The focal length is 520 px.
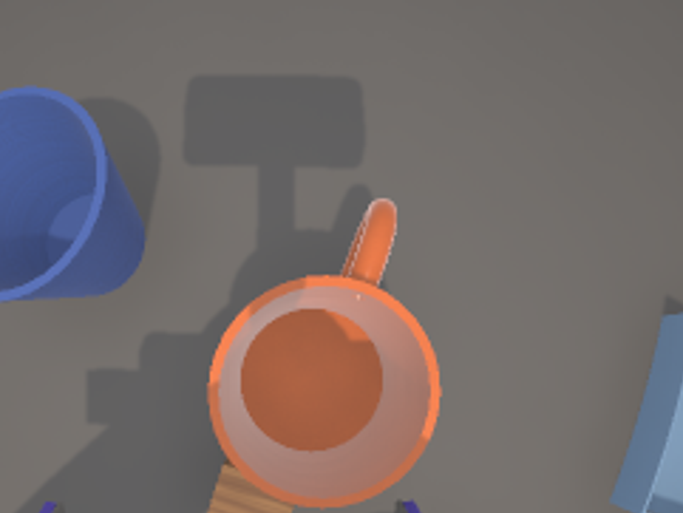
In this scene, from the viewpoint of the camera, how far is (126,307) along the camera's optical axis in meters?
0.216

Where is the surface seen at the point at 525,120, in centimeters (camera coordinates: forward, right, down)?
(25.5, 9.7, -7.1)

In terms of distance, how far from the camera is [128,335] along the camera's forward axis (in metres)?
0.214

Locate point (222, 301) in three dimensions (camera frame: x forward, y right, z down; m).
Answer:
(0.221, -0.052, 0.020)

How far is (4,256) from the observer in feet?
0.574

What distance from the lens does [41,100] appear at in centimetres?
14.6

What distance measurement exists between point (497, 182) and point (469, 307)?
63 mm

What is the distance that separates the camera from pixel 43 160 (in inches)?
7.17

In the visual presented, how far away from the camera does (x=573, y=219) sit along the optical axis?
24.8cm

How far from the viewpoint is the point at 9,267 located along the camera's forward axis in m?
0.174

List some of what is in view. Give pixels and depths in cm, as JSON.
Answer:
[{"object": "cup", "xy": [26, 202], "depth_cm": 19.2}, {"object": "mug", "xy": [327, 381], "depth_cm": 21.6}]

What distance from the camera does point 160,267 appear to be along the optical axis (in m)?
0.221
